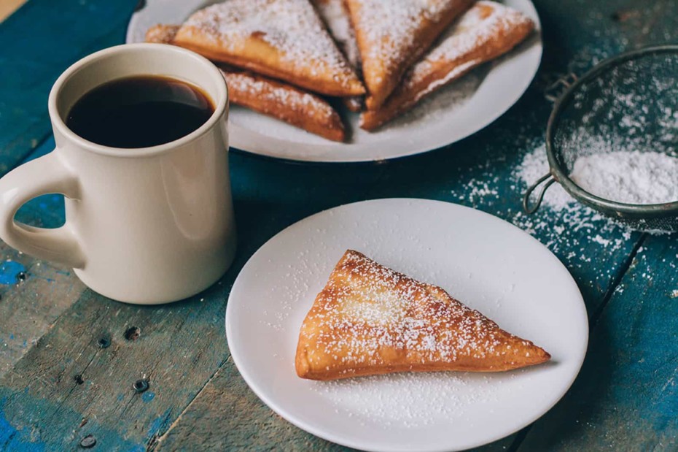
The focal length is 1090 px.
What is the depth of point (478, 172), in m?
0.632
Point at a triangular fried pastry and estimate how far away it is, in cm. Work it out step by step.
Pixel: (398, 328)
Edge pixels: (306, 315), (549, 355)
Size in pixels = √((549 − 306)² + (355 − 315)²) = 246 px
Real size ≈ 11.3 cm
Distance = focal length × real size / size in pixels = 1090 × 11.3 / 246 = 50.1 cm
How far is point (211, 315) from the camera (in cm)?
55.6
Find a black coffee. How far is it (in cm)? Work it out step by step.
Pixel: (139, 111)
Edge pixels: (66, 120), (213, 105)
Size in pixels = √((213 − 66)² + (120 − 105)²) = 148 px
Real size ≈ 7.2 cm
Distance = focal length × real size / size in pixels = 1090 × 7.2 / 148 = 53.0 cm
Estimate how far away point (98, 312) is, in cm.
55.7
